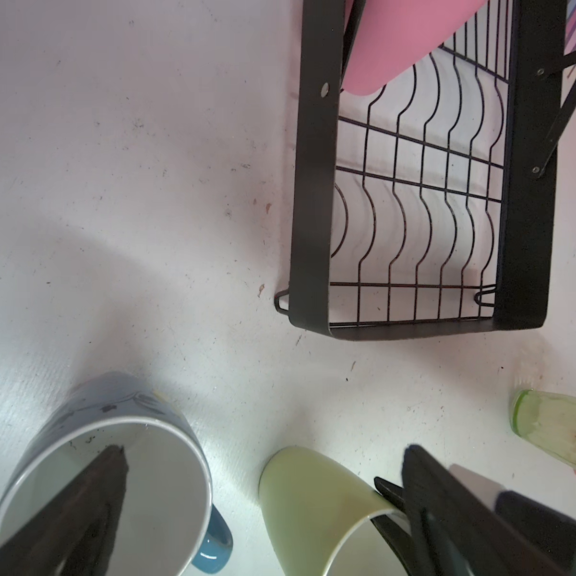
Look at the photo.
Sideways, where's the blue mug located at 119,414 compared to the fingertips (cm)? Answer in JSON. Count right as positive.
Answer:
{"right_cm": -5.6}
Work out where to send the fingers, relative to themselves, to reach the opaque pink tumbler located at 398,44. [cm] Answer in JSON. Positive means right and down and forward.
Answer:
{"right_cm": 9.1, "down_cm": -12.4, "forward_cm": 19.2}
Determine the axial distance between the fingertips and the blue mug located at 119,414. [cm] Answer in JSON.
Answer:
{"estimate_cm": 3.3}
